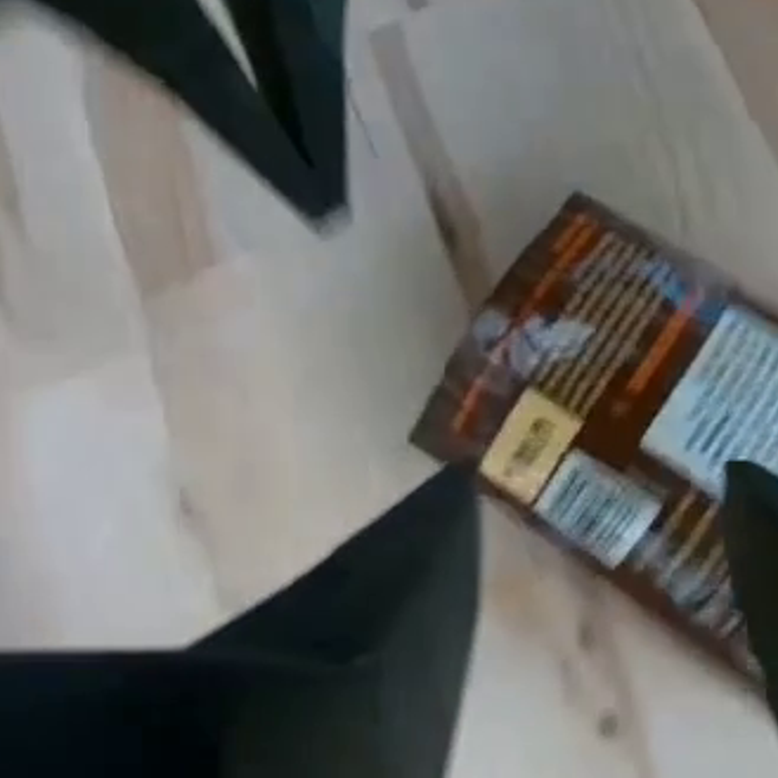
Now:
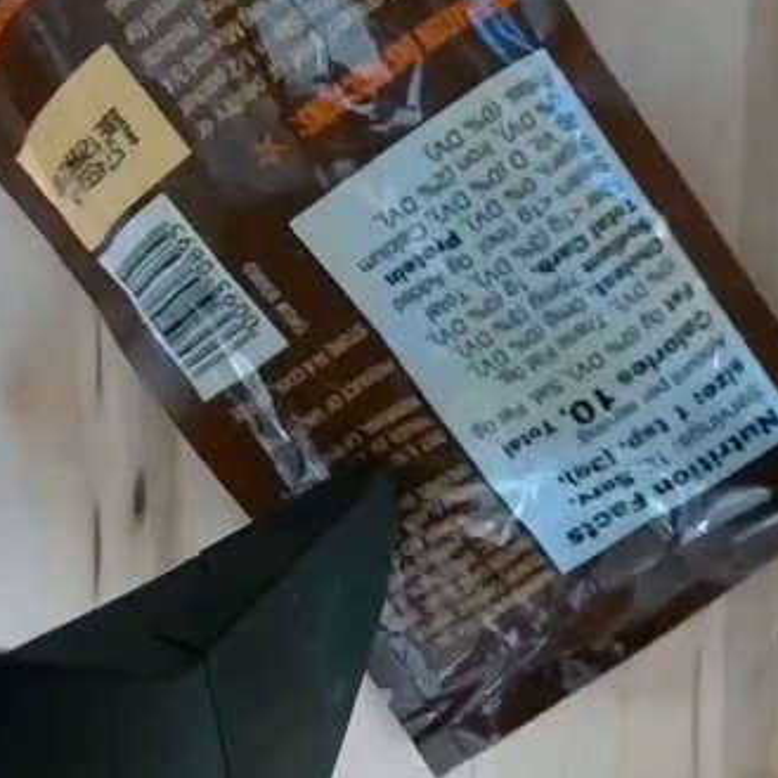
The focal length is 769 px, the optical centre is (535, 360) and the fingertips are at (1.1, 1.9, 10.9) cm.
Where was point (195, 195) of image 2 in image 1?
[590, 442]
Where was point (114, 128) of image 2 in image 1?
[541, 426]
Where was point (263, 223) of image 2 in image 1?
[624, 438]
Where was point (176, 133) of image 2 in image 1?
[572, 417]
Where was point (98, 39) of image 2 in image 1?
[523, 386]
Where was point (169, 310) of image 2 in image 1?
[583, 519]
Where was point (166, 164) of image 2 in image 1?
[570, 435]
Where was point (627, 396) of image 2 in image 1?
out of view
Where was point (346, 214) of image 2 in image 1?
[669, 423]
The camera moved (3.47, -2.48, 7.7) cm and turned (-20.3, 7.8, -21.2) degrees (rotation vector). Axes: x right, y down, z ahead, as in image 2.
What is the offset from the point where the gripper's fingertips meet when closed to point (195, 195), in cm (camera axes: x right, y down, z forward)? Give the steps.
Same point in image 1: (590, 442)
Lens distortion: small
With the camera's turn undone = (590, 442) rotated by (20.3, -7.8, 21.2) degrees = (504, 166)
Parallax in x = 504 - 195 = 309 px
Pixels from centre = 504 - 535 = -31 px
Depth = (focal length × move right - pixels from centre × move ahead) / parallax = (769 × 3.47 - (-31) × 7.7) / 309 = (2668.43 - (-238.7)) / 309 = 2907.13 / 309 = 9.4 cm
Right of the camera = (x - centre x) × depth / focal length = (195 - 535) × 9.4 / 769 = -4.2 cm
Down from the camera = (y - centre y) × depth / focal length = (195 - 360) × 9.4 / 769 = -2.0 cm
Offset = (right, down, depth) - fingertips = (-4.2, -2.0, 9.4) - (1.1, 1.9, 10.9) = (-5.3, -3.9, -1.5) cm
Between the fingers? no
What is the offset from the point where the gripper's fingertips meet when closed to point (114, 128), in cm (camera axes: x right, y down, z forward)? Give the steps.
Same point in image 1: (541, 426)
Lens distortion: small
With the camera's turn undone = (541, 426) rotated by (20.3, -7.8, 21.2) degrees = (462, 131)
Parallax in x = 462 - 114 = 348 px
Pixels from centre = 462 - 535 = -73 px
Depth = (focal length × move right - pixels from centre × move ahead) / parallax = (769 × 3.47 - (-73) × 7.7) / 348 = (2668.43 - (-562.1)) / 348 = 3230.53 / 348 = 9.3 cm
Right of the camera = (x - centre x) × depth / focal length = (114 - 535) × 9.3 / 769 = -5.1 cm
Down from the camera = (y - centre y) × depth / focal length = (128 - 360) × 9.3 / 769 = -2.8 cm
Offset = (right, down, depth) - fingertips = (-5.1, -2.8, 9.3) - (1.1, 1.9, 10.9) = (-6.2, -4.7, -1.6) cm
Between the fingers? no
